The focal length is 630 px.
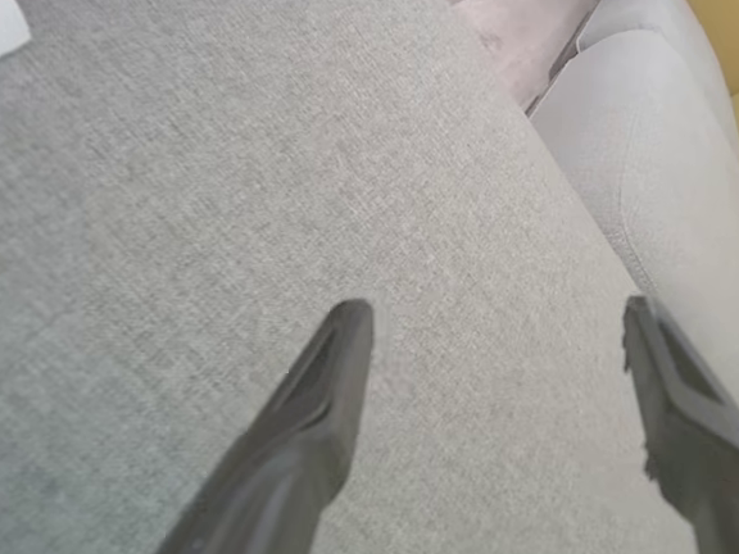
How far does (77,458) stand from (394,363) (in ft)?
0.283

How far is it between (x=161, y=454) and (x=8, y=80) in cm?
8.5

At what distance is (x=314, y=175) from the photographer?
0.647 feet

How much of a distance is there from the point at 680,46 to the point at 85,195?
65.56 inches

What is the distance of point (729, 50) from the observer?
2357mm

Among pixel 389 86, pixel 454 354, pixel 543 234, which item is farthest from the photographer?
pixel 543 234

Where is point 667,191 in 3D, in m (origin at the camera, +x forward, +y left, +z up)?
(0.681, -0.345, 0.100)

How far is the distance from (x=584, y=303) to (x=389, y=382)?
0.155 metres

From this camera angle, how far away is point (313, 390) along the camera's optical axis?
87 millimetres

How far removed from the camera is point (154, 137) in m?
0.164

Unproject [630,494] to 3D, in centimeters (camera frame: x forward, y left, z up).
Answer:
(25.1, -11.0, -9.3)

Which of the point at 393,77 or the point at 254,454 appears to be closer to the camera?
the point at 254,454

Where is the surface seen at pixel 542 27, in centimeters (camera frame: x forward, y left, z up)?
(182.0, -51.5, 75.4)

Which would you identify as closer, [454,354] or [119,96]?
[119,96]

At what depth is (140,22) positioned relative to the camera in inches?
6.94

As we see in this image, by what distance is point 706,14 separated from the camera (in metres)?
2.361

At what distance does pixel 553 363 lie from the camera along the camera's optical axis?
252mm

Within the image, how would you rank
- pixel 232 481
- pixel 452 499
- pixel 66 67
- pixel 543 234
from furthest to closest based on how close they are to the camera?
1. pixel 543 234
2. pixel 452 499
3. pixel 66 67
4. pixel 232 481

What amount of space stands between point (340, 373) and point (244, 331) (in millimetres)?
75

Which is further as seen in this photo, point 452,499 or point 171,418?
point 452,499

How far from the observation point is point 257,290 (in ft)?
0.548

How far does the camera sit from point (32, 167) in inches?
5.61

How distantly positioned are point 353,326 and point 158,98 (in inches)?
4.03
